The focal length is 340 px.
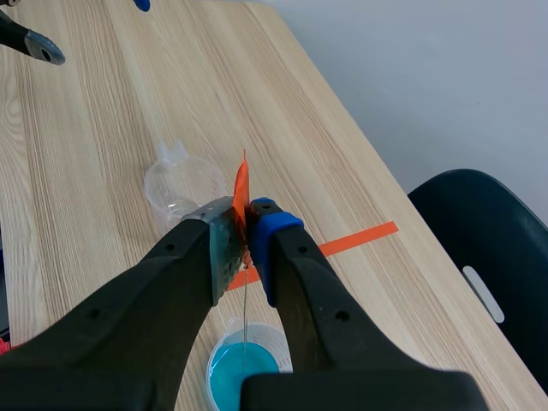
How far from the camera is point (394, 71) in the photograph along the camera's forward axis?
0.924 metres

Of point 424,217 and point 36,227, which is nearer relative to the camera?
point 36,227

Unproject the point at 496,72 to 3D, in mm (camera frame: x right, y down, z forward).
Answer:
(555, -336, 845)

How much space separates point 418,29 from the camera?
32.44 inches

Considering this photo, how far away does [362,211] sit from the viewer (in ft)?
1.841

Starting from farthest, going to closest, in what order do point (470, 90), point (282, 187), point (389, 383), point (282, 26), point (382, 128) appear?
point (382, 128), point (470, 90), point (282, 26), point (282, 187), point (389, 383)

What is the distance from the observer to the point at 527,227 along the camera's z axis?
55.6cm

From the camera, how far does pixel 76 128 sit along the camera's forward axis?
0.500 m

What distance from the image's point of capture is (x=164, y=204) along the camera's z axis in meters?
0.472

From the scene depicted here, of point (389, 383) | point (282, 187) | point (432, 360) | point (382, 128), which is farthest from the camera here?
point (382, 128)

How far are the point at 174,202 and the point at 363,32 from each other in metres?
0.687

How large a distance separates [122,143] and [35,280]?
0.739 feet

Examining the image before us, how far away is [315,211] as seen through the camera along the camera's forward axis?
0.535 m

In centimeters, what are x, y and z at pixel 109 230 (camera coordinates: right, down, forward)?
(-22.0, 3.5, 43.2)

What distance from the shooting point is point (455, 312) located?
0.501 meters

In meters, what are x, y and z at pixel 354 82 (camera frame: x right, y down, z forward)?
(0.219, -0.353, 0.974)

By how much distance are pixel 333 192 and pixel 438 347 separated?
27.7 centimetres

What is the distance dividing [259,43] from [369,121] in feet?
1.557

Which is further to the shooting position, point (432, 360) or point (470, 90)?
point (470, 90)

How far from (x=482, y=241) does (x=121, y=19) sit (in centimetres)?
81.0

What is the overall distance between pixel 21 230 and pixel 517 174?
1312mm

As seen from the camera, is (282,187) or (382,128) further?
(382,128)

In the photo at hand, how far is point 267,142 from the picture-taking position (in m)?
0.589
